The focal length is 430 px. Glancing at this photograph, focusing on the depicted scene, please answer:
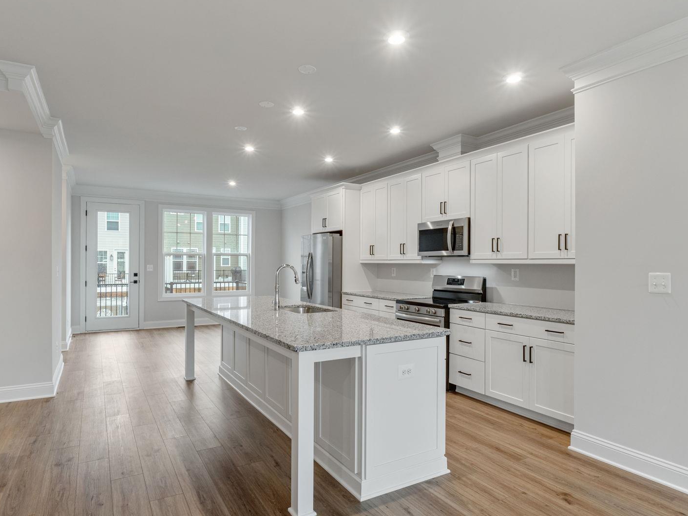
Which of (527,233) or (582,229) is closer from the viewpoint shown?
(582,229)

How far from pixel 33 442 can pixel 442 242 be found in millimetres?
3838

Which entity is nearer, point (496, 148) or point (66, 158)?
point (496, 148)

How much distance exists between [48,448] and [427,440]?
8.08 ft

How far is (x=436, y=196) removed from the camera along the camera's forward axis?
4.69m

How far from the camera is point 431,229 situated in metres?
4.71

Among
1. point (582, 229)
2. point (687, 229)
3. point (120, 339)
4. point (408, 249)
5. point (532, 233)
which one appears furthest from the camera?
point (120, 339)

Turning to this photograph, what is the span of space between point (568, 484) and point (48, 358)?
165 inches

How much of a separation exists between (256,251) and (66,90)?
221 inches

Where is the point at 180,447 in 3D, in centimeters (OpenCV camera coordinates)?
(-110, 127, 281)

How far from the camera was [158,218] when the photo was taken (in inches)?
308

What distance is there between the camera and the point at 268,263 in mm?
8904

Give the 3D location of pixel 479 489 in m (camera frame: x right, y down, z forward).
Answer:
(0.73, 1.26, 2.31)

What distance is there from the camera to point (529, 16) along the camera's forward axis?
235 cm

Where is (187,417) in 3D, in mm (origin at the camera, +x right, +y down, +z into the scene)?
(-1240, 1271, 3338)

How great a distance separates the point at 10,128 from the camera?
3.65 m

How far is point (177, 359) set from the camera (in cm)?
536

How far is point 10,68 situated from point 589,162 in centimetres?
383

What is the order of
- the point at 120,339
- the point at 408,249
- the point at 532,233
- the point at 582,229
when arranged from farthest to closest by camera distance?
the point at 120,339 > the point at 408,249 > the point at 532,233 > the point at 582,229

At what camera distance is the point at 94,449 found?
2759 millimetres

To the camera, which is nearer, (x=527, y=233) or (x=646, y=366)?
(x=646, y=366)

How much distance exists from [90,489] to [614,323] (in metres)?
3.18

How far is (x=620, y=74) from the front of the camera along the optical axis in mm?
2697
